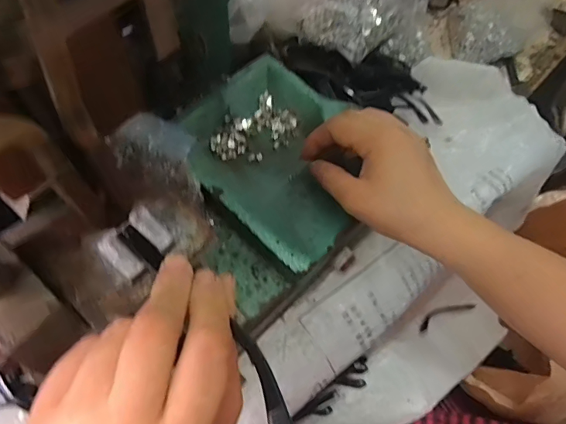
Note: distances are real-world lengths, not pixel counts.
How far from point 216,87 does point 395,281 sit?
0.252 metres

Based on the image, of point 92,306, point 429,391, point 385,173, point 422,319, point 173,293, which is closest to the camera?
point 173,293

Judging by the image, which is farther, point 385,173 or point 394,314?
point 394,314

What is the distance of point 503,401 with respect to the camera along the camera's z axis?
58.1cm

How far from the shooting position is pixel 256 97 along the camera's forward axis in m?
0.441

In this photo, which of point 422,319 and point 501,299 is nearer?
point 501,299

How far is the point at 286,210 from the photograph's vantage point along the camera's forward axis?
39.2 cm

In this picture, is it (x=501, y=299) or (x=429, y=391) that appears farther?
(x=429, y=391)

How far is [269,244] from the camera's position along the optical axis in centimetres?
36.2

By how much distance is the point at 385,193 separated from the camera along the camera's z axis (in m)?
0.318

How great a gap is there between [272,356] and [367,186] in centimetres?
17.1

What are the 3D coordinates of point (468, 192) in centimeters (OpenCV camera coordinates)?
(18.9, -2.0, 45.7)

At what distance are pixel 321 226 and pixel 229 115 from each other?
140 millimetres

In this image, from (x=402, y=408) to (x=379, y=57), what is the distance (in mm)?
378

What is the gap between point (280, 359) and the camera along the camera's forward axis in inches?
15.19

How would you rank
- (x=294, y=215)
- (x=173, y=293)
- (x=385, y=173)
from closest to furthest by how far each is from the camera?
1. (x=173, y=293)
2. (x=385, y=173)
3. (x=294, y=215)

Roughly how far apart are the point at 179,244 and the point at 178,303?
56mm

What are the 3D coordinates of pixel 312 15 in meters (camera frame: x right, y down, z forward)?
(0.033, -0.223, 0.509)

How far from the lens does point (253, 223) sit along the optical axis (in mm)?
372

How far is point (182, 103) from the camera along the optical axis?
41.3 centimetres

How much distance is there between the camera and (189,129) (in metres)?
0.416

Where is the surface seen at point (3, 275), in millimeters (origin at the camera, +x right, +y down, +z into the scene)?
(-132, 30, 212)

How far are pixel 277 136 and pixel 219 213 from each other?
0.306ft
